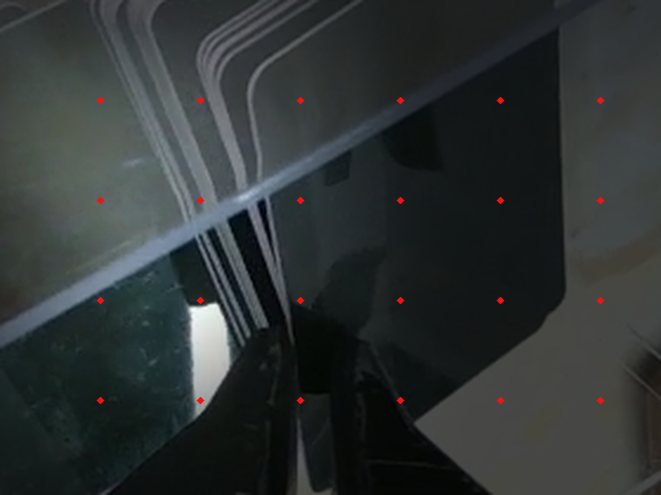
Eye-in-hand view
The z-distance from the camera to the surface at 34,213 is 0.113 m.
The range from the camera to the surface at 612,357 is 0.259 m.
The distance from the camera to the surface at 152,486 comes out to 0.088 m.
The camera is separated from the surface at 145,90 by 0.120 m.
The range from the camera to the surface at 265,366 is 0.126 m.
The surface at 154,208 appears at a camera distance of 0.111 m.
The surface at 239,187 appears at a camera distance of 0.112 m.
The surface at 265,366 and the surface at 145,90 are 0.036 m apart.
